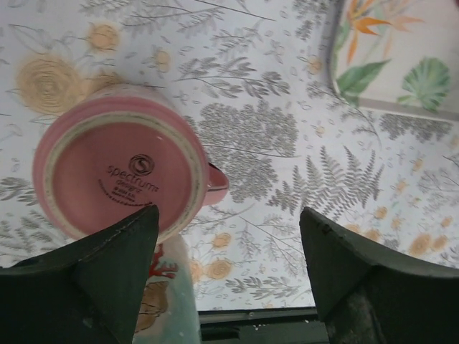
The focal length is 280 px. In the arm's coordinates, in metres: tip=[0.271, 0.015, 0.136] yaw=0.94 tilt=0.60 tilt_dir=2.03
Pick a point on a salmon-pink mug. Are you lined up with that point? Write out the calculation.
Salmon-pink mug: pixel (122, 153)
Where the gripper would land if lowered vertically: (188, 151)
Error right in the image: about -0.049 m
Error up in the image: about 0.032 m
Image right, in the arm's axes = (cos(yaw), sin(yaw)) = (cos(0.94), sin(0.94)) = (0.590, 0.808)
Image up, in the arm's axes = (-sin(yaw), cos(yaw)) = (-0.808, 0.590)
Move = error right * image right + error up * image up = -0.049 * (0.590, 0.808) + 0.032 * (-0.808, 0.590) = (-0.055, -0.021) m
Goal = tip + move = (0.271, 0.015) + (-0.055, -0.021) = (0.216, -0.006) m
Distance to move = sqrt((-0.055)^2 + (-0.021)^2) = 0.059 m
Lined up (within 0.02 m)? 0.059 >= 0.02, so no
